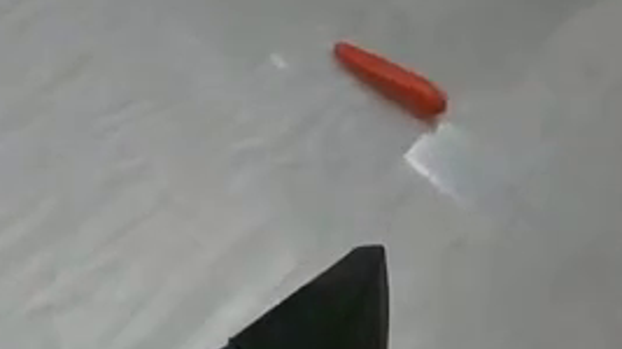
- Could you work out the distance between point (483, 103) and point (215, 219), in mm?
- 128 mm
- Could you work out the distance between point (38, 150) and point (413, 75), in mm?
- 152 mm
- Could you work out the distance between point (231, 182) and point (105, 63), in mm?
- 74 mm
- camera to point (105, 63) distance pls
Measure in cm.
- 32.6 cm
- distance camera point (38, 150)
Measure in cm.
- 30.6 cm
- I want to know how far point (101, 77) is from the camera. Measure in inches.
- 12.7 in
